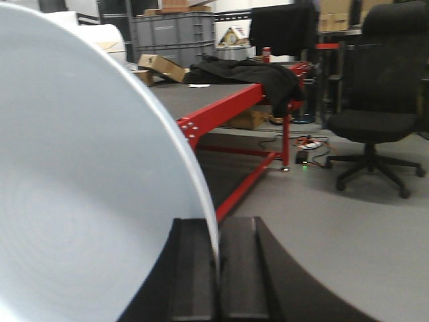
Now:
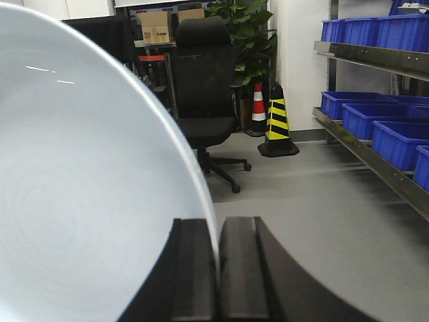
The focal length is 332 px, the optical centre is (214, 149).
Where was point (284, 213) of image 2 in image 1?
[299, 205]
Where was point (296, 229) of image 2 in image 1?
[310, 220]
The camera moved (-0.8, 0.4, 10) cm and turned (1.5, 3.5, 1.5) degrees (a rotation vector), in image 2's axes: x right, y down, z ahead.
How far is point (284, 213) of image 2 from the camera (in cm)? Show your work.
In image 1: (299, 205)
Lens distortion: small
Corrected for the turn = (299, 205) rotated by (-1.5, -3.5, -1.5) degrees = (280, 211)
Shift in x = 280 - 284 = -4 px, too small to triangulate
Estimated depth ≈ 200.1 cm
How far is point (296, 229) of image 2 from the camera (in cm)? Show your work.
In image 1: (310, 220)
Lens distortion: small
Corrected for the turn = (310, 220) rotated by (-1.5, -3.5, -1.5) degrees = (291, 226)
Shift in x = 291 - 296 = -5 px, too small to triangulate
Estimated depth ≈ 184.0 cm
